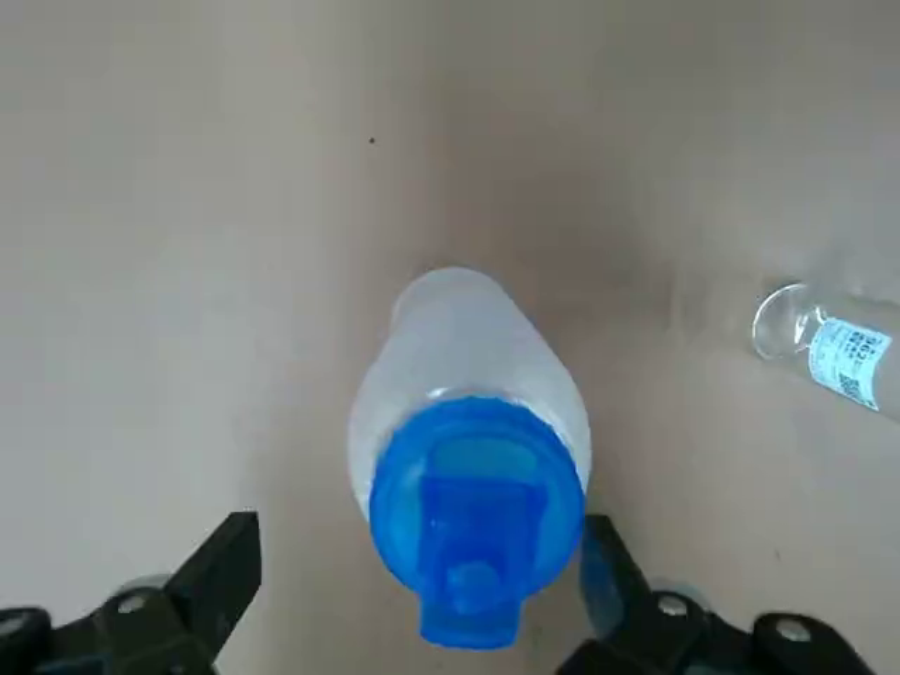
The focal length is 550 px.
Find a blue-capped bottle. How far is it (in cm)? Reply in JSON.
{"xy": [470, 435], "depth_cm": 13.1}
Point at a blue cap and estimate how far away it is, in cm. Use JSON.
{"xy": [476, 505], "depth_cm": 12.5}
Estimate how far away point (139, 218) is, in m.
0.363
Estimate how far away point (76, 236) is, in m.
0.364
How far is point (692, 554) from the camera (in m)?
0.436
